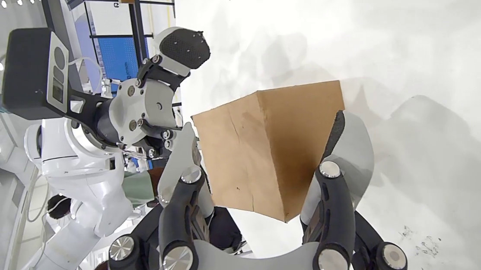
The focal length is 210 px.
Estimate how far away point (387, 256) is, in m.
0.064
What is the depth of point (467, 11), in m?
0.090
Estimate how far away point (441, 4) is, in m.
0.099
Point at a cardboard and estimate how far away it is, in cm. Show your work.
Location: (264, 143)
Endpoints: (265, 90), (284, 221)
Size in the image = sqrt((284 - 265)^2 + (221 - 90)^2) = 132 px
Real size ≈ 7.9 cm
Depth = focal length * real size / size in the image = 210 * 7.9 / 132 = 12.6 cm
